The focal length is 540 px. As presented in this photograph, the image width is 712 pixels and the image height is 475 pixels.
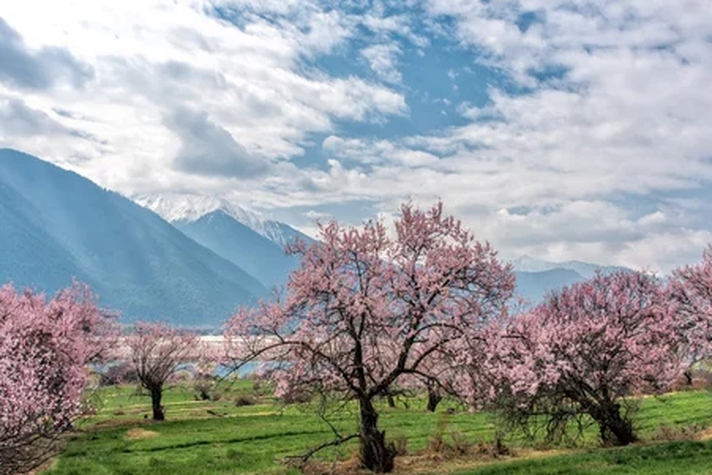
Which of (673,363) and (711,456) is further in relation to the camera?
(673,363)

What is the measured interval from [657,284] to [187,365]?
1763 inches

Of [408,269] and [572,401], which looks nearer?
[408,269]

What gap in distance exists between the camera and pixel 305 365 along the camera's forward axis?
1930 cm

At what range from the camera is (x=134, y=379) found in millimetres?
59439

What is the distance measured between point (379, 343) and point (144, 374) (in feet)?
116

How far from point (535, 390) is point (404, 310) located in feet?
29.4

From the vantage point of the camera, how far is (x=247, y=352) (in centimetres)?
1919

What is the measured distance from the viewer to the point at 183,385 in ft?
256

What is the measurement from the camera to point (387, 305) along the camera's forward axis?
18.9 meters

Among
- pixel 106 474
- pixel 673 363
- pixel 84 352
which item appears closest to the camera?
pixel 106 474

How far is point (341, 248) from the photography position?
19594 millimetres

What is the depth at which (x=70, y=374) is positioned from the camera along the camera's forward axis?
116ft

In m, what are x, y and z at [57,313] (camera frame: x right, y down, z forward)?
(-25.67, 6.58, 45.67)

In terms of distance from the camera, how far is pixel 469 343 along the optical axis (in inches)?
740

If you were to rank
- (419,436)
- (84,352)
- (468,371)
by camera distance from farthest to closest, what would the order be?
(84,352)
(419,436)
(468,371)

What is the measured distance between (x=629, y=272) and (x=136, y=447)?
33.5m

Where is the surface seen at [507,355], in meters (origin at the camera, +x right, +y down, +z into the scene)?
(7.07, 5.55, 24.75)

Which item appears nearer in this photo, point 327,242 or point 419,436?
point 327,242

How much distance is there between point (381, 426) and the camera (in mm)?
41283

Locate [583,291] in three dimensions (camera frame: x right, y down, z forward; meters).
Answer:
(13.46, 3.23, 31.66)

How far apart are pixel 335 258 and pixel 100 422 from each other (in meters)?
36.3

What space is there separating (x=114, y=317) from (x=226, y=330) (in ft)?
140
